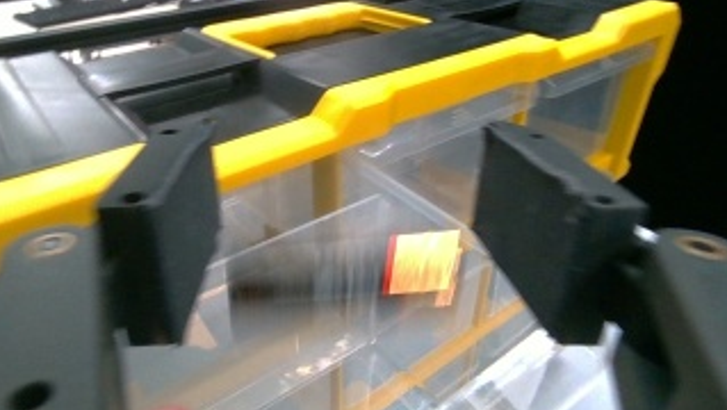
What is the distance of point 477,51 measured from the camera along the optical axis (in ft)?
0.734

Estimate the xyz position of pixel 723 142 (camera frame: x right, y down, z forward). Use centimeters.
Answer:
(78.4, -13.8, 114.7)

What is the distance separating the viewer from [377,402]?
0.963 feet

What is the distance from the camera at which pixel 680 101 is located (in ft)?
3.937

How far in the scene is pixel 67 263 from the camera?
0.067 metres

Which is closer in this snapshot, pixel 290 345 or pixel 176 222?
pixel 176 222

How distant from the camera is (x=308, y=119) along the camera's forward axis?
0.175 meters

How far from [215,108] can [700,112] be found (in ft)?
4.208

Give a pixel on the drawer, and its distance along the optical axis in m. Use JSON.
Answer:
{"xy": [338, 292], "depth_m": 0.218}

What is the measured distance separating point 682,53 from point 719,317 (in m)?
1.346

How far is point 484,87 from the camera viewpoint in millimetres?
221

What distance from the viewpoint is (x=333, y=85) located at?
7.23 inches

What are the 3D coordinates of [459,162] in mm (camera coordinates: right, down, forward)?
(47, -21, 251)

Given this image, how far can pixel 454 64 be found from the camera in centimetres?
21.0

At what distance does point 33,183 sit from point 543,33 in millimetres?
275

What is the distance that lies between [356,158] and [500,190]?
92mm

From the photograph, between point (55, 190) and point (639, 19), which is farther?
point (639, 19)
